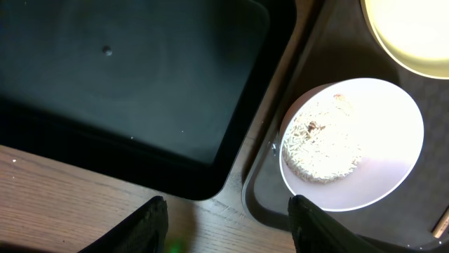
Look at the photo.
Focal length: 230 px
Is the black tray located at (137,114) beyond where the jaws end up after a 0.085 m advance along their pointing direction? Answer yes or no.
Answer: Yes
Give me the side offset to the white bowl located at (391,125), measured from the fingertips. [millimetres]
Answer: 153 mm right
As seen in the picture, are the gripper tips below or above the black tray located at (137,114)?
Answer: Below
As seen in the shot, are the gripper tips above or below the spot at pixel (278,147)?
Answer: Below
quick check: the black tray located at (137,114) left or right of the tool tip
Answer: Left
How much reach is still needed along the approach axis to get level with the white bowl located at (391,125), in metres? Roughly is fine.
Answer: ~0.12 m
